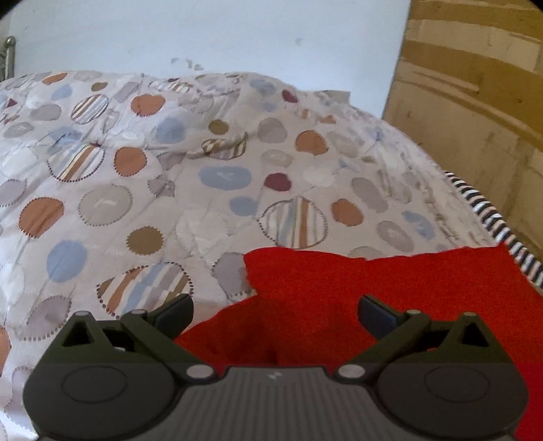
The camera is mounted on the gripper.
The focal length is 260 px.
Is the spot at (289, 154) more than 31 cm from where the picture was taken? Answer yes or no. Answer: yes
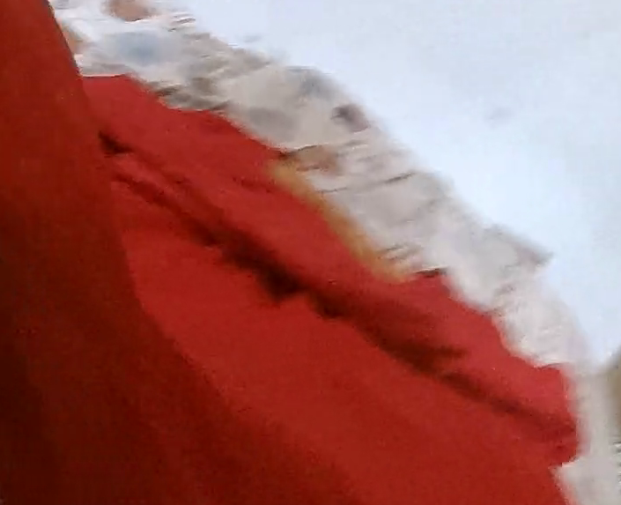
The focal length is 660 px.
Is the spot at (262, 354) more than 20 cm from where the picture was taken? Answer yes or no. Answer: yes
